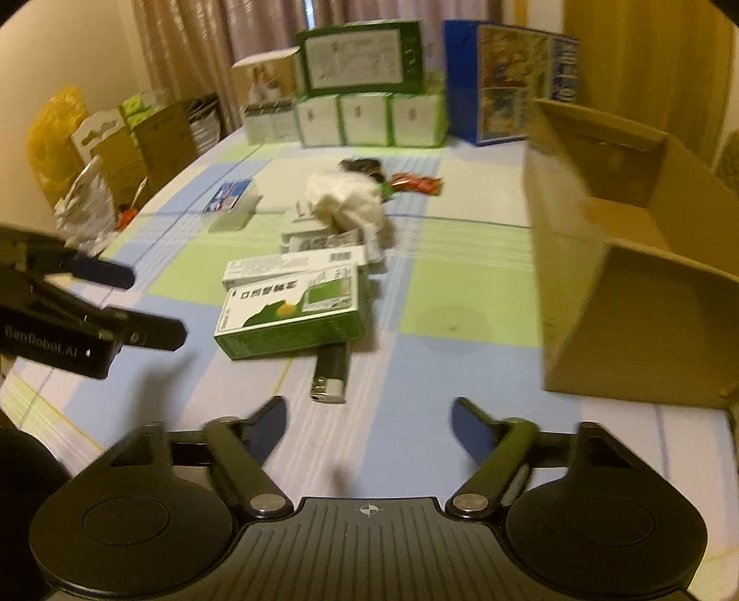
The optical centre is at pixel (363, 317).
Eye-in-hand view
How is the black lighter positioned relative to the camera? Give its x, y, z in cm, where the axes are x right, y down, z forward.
(-2.7, 3.8, 24.5)
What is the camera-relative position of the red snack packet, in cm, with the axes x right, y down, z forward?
(6.1, -17.5, 41.8)
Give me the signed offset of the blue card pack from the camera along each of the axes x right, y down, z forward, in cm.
(-18.4, -16.3, 41.3)
